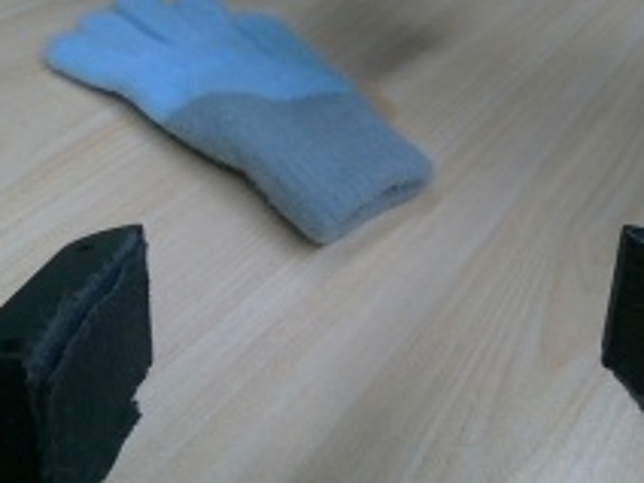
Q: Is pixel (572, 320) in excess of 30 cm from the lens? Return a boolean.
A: False
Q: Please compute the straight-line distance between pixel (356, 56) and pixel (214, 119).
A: About 9.2 cm, straight-line.
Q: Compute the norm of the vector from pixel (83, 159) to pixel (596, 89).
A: Somewhere around 22.3 cm.
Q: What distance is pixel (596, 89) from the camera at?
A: 29.5 cm or so.
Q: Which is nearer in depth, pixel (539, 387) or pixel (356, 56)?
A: I'd say pixel (539, 387).
